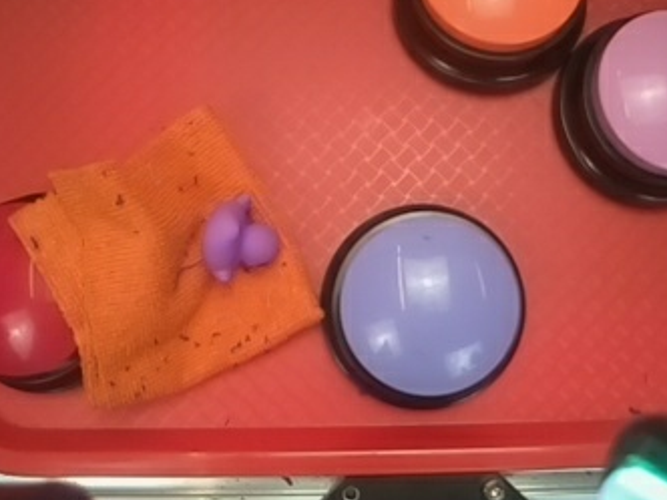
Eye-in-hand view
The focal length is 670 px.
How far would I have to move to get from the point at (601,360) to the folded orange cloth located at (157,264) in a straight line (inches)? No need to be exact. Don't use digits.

Eight inches.

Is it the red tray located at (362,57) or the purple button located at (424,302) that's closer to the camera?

The purple button.

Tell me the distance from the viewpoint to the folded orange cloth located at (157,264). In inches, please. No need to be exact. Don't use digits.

Ten inches.

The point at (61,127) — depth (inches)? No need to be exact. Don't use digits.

Twelve inches.

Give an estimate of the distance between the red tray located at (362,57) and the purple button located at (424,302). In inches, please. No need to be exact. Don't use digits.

Five inches.

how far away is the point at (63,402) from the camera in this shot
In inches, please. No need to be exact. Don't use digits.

Eleven inches.

